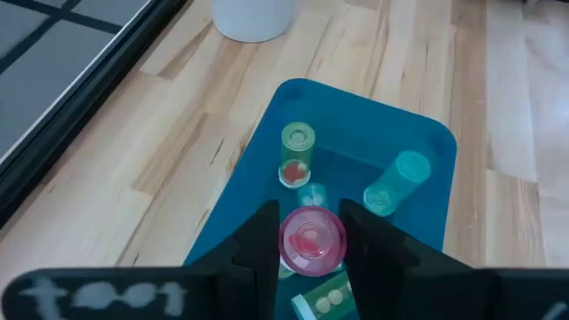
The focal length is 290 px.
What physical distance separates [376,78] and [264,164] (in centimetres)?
17.0

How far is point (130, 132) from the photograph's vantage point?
0.263 meters

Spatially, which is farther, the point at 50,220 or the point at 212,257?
the point at 50,220

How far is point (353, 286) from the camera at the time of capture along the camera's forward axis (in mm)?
88

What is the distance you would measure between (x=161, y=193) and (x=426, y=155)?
0.209 m

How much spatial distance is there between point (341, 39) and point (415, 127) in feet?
0.580

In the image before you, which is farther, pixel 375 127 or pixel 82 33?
pixel 82 33

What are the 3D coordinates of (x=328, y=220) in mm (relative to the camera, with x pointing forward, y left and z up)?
(95, -14, -19)

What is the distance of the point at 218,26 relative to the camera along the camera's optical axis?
324 mm

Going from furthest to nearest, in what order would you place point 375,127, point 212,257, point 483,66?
1. point 483,66
2. point 375,127
3. point 212,257

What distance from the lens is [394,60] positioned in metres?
0.319

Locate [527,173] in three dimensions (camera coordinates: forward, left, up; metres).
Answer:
(0.255, -0.216, -0.010)

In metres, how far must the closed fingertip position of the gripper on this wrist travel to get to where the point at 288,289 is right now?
0.117

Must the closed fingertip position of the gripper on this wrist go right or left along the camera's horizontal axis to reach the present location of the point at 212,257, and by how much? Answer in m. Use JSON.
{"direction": "left", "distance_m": 0.027}

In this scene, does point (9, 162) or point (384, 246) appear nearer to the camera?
point (384, 246)

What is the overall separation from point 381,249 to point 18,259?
0.864ft

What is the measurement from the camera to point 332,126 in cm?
23.4

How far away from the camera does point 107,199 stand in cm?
23.1

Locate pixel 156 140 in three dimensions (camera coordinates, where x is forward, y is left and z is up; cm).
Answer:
(25.9, 11.7, 2.0)

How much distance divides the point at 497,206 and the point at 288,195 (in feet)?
0.577

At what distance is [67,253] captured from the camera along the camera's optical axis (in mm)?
210

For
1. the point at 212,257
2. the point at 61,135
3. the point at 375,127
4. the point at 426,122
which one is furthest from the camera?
the point at 61,135

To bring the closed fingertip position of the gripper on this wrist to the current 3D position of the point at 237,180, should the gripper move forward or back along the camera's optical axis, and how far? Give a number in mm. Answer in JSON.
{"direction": "forward", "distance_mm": 67}

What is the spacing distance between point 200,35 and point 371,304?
335mm

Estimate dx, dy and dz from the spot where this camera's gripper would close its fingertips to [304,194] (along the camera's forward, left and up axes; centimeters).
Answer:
(11.4, -0.4, -0.5)

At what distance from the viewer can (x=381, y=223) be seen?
8.3 cm

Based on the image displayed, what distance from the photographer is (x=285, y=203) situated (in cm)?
23.3
